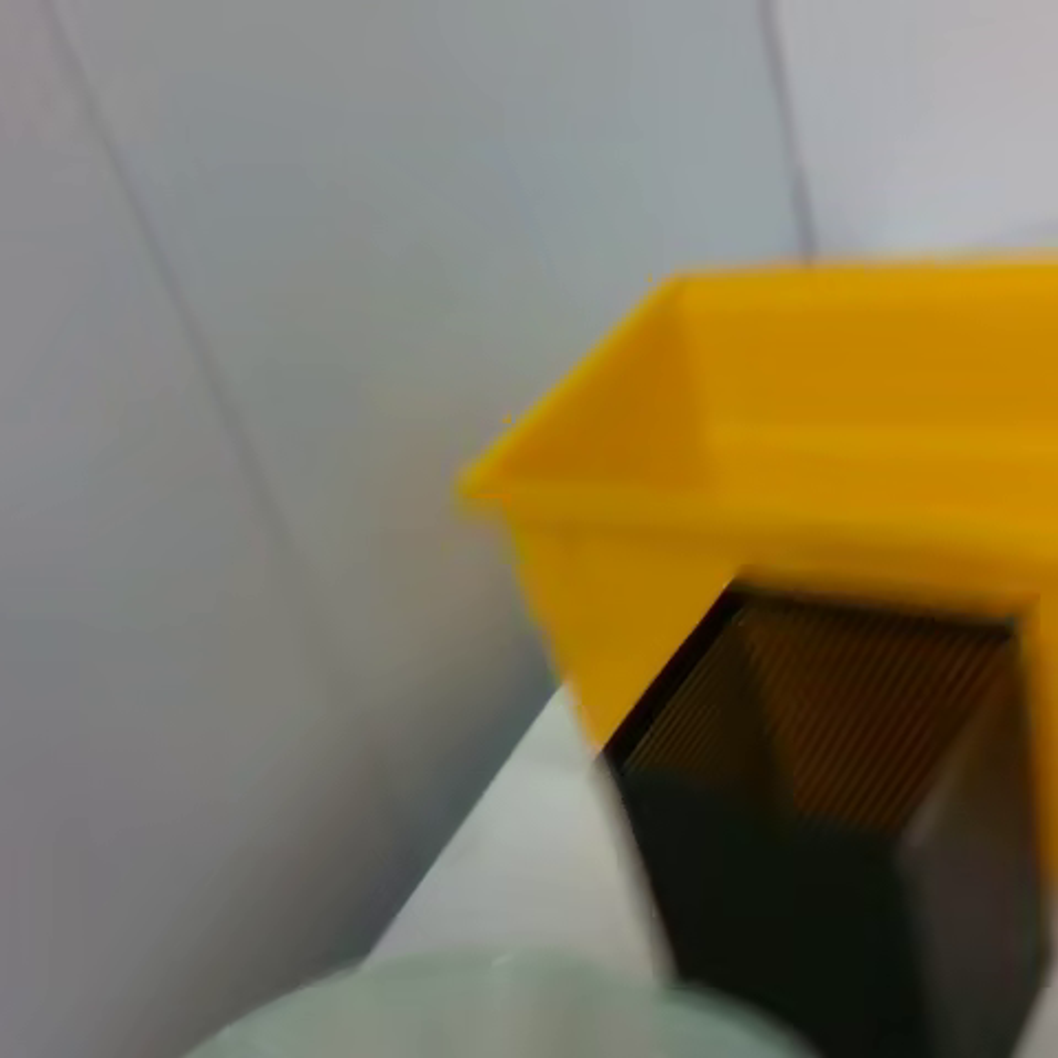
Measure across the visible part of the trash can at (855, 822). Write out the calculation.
Real span ≈ 9.4 cm
Edges: (629, 822), (1034, 822)
Span in pixels = 1034 - 629 = 405 px
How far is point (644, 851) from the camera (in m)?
0.32
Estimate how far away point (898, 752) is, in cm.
34.3
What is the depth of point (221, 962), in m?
0.46
